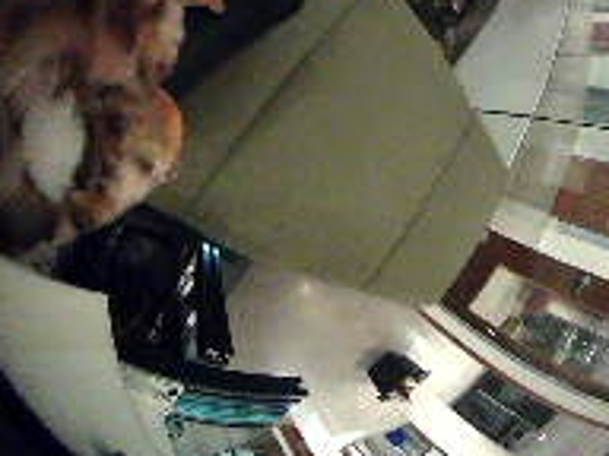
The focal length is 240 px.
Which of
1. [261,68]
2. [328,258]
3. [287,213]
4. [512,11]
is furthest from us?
[512,11]

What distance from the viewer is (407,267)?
32.62 inches

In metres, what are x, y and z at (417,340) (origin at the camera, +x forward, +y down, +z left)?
(2.212, 1.180, -0.997)

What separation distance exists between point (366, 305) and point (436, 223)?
3.334 ft

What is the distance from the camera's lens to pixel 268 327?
142.7 centimetres

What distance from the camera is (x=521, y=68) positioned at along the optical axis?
1.693m

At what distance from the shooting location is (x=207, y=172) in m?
0.468

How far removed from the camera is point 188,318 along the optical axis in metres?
0.746

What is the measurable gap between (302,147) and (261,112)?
11.5 cm

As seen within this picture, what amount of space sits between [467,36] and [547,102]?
290.8cm

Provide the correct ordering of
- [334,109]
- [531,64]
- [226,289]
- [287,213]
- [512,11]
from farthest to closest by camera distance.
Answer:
1. [512,11]
2. [531,64]
3. [226,289]
4. [287,213]
5. [334,109]

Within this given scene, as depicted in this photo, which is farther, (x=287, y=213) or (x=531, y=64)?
(x=531, y=64)

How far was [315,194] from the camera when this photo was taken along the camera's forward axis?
0.560 m

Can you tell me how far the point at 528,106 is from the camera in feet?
5.290

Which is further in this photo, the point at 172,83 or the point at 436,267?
the point at 436,267

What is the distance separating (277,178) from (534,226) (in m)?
2.175

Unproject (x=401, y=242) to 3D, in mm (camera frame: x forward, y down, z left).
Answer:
(751, 59, -302)

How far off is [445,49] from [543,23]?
2.239 meters

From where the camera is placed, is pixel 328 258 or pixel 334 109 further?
pixel 328 258

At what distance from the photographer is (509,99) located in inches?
71.45

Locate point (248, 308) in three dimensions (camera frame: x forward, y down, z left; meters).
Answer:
(1.316, 0.433, 0.294)

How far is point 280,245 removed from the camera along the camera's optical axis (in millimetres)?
603

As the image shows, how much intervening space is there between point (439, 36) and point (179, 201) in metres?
5.939
